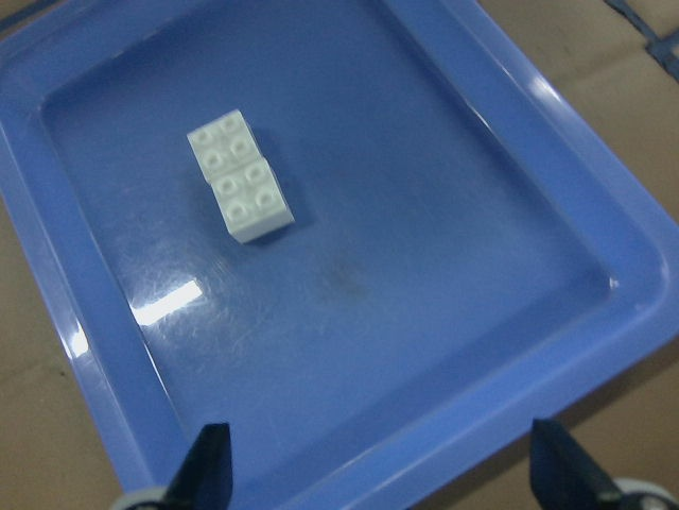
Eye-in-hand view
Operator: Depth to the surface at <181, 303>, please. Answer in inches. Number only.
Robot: 10.3
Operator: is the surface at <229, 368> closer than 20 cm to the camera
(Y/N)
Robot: N
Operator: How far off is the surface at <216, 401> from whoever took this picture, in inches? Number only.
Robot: 9.7
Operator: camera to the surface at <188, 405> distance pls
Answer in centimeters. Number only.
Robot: 24.8
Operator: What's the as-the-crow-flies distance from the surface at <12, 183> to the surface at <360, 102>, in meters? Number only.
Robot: 0.195
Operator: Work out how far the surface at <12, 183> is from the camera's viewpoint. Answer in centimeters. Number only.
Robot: 26.5
